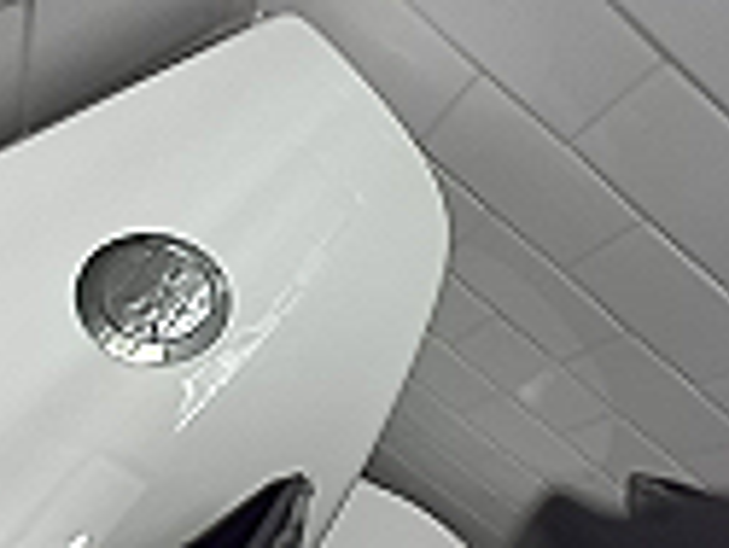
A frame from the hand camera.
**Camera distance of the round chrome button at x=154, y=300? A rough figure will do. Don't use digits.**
Twenty-two centimetres

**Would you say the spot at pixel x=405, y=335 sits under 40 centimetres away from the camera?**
Yes

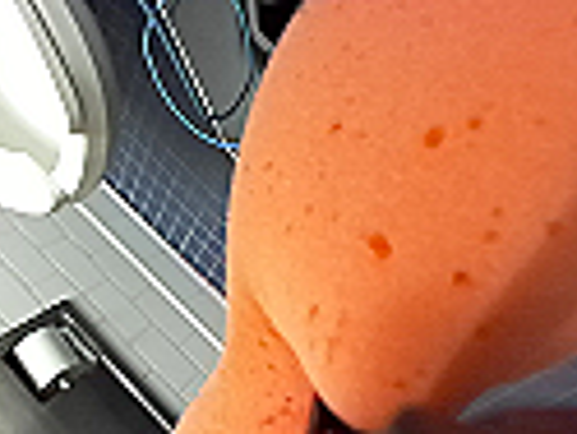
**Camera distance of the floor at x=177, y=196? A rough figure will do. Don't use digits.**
Ninety-eight centimetres

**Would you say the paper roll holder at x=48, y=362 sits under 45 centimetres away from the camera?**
No

